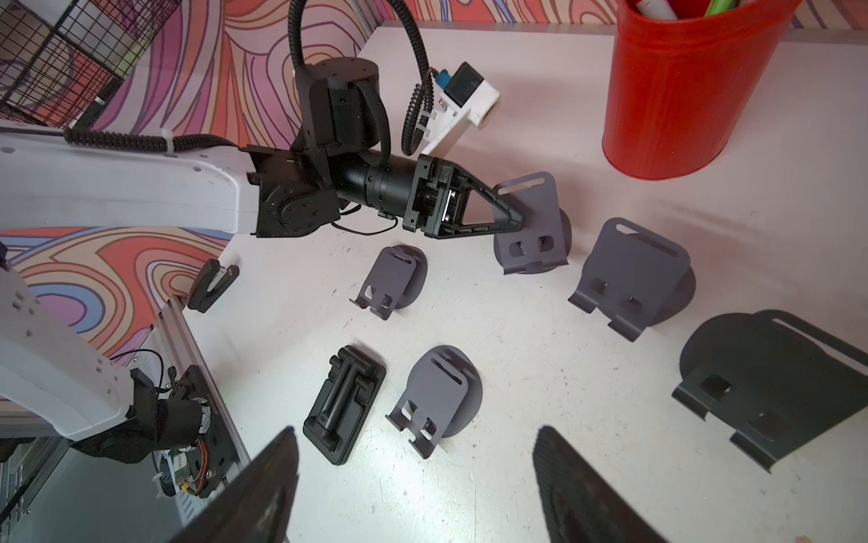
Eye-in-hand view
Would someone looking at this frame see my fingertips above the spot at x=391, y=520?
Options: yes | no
yes
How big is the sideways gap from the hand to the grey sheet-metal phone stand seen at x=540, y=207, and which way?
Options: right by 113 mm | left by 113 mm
right by 113 mm
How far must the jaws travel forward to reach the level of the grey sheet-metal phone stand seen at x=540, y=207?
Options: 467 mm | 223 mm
223 mm
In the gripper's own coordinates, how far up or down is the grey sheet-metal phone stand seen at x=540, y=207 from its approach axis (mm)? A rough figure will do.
up by 9 mm
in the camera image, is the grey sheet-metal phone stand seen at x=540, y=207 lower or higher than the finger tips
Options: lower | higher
higher
